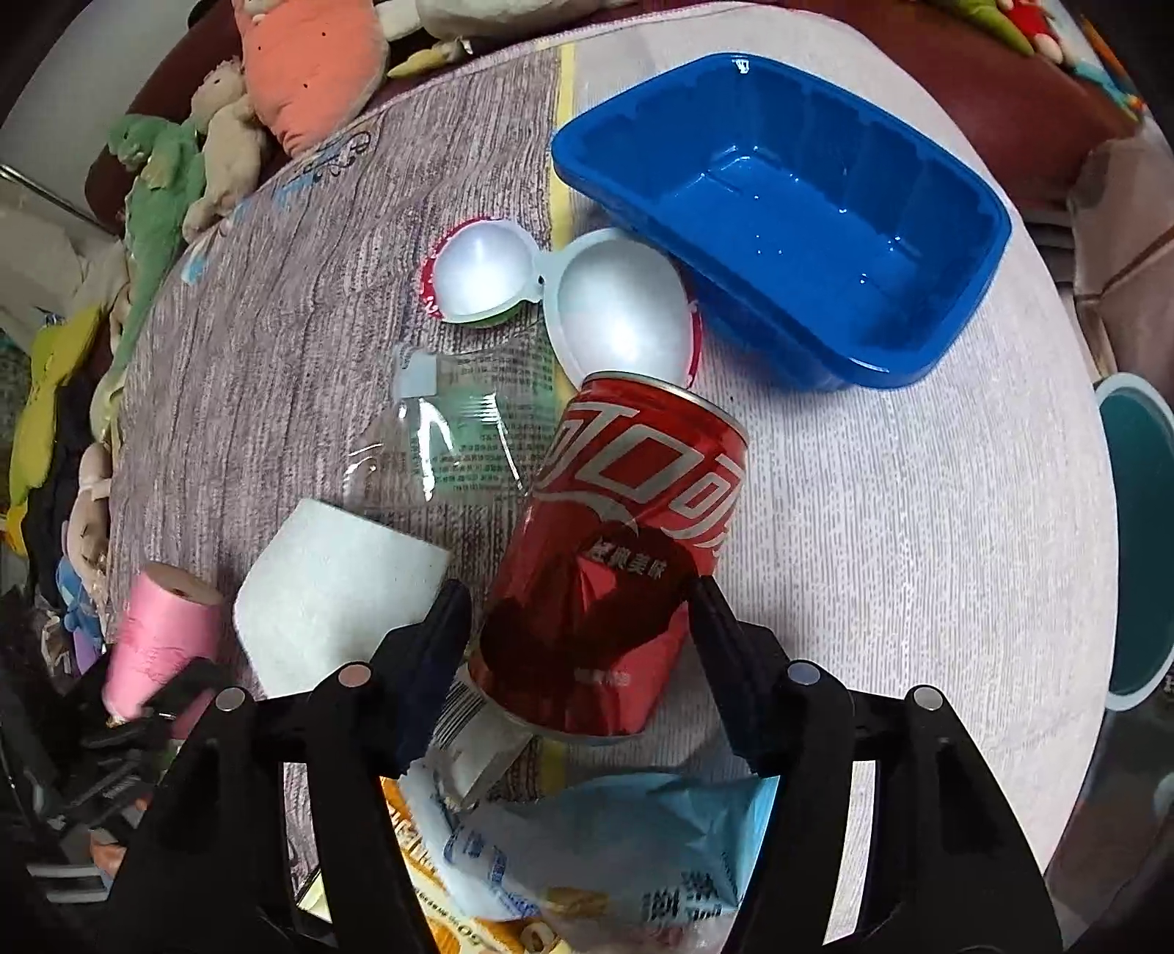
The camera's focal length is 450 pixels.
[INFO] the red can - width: 0.045 metres
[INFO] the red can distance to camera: 0.101 metres
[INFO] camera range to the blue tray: 0.150 metres
